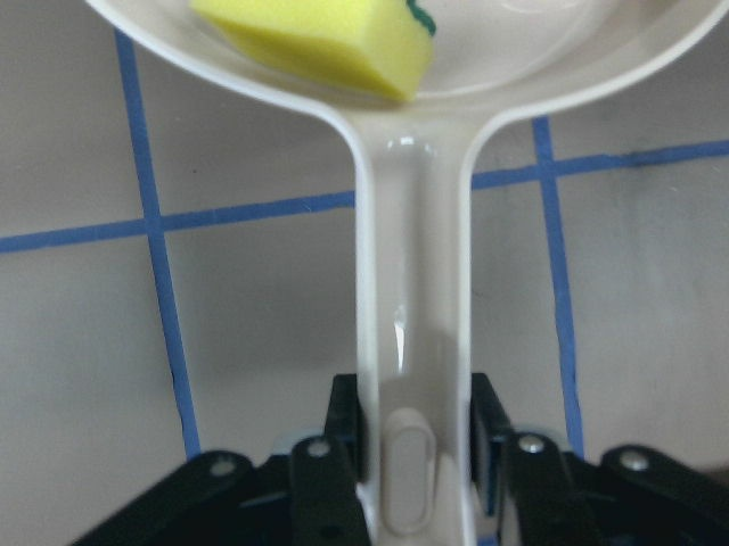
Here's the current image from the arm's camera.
Check whether the distance from the camera to the spot at pixel 525,64 exceeds 8 centimeters. yes
Depth to the spot at pixel 133,216, please. Give it in cm. Round it. Digits only. 32
Checking: how far is the spot at pixel 186,79 from my camera right now in cm? Round it. Digits only. 31
The spot at pixel 133,216 from the spot at pixel 178,203, distance in cm? Round it. Digits only. 3
Check which of the spot at pixel 289,29 and the spot at pixel 145,234 is farther from the camera. spot at pixel 145,234
What distance separates the spot at pixel 178,203 from the camera in cm? Round it. Digits only. 32
Give me the range from the camera to the spot at pixel 668,226. Give it in cm. Round it. Digits only. 32
Using depth, how far is the spot at pixel 289,29 from the spot at pixel 145,234 in cm? Round it. Digits only. 21
